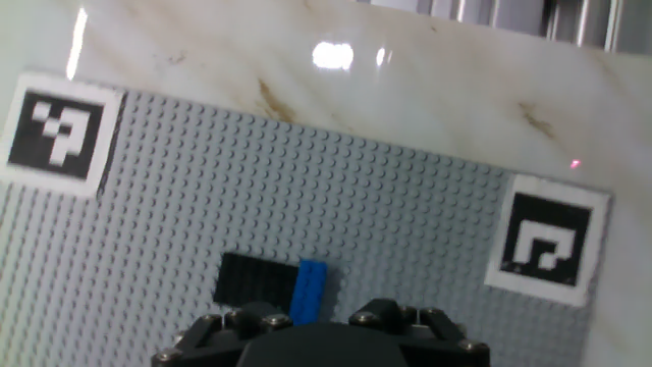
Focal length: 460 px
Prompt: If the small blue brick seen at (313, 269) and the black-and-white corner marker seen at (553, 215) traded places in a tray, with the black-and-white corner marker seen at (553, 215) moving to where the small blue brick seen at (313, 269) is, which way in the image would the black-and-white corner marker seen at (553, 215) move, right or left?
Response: left

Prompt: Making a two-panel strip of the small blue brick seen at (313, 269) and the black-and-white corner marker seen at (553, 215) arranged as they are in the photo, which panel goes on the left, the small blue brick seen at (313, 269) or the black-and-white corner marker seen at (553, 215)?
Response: the small blue brick

